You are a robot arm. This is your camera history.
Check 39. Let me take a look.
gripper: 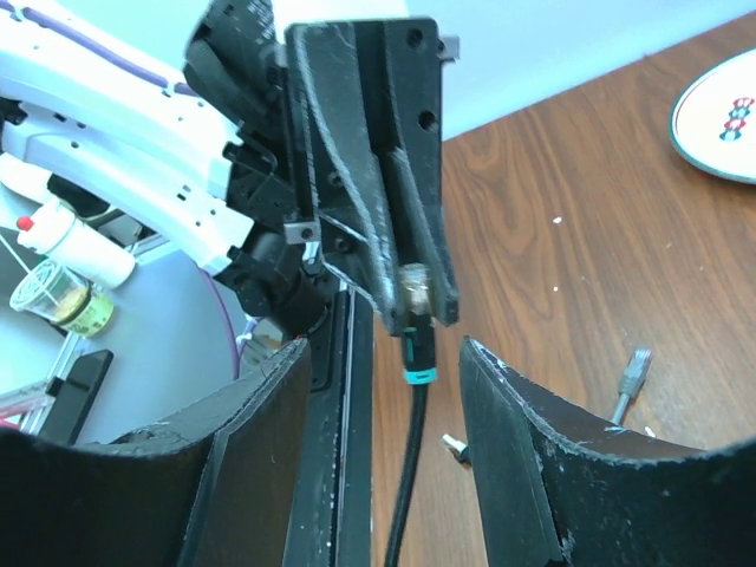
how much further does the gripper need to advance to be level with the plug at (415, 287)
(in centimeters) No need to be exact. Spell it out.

two centimetres

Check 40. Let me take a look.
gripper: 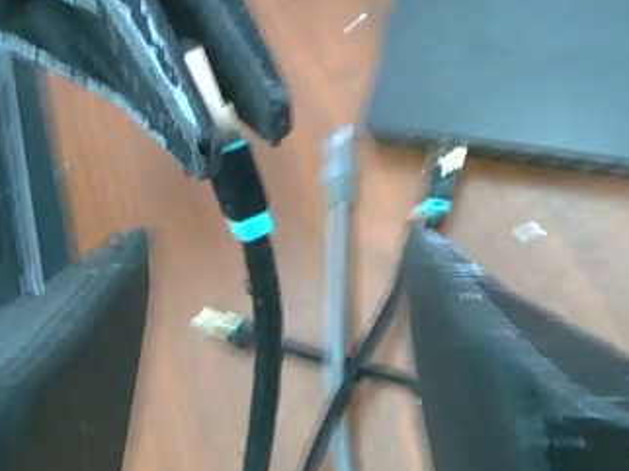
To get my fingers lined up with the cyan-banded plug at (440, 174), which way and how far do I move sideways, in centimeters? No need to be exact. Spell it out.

right eight centimetres

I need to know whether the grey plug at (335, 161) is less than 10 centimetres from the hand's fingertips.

nope

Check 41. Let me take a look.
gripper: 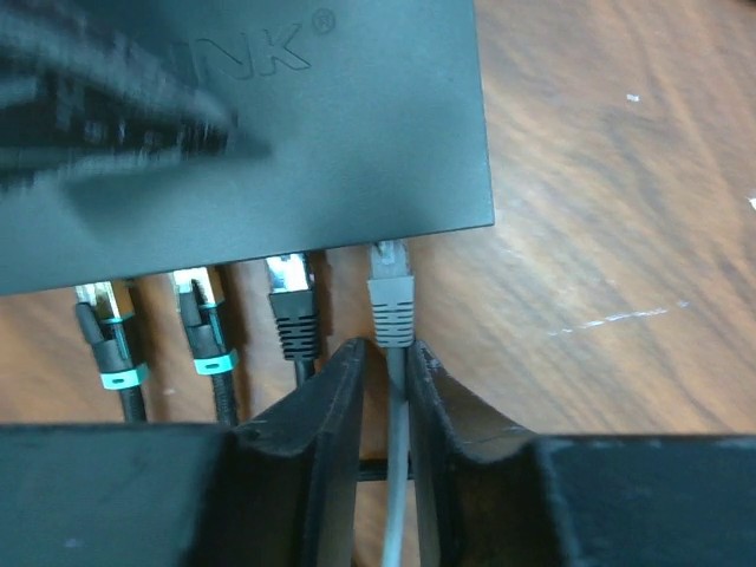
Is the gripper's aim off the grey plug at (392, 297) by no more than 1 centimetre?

nope

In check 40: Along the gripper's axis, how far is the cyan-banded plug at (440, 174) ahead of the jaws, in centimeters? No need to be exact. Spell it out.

fourteen centimetres

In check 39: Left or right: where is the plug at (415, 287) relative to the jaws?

right

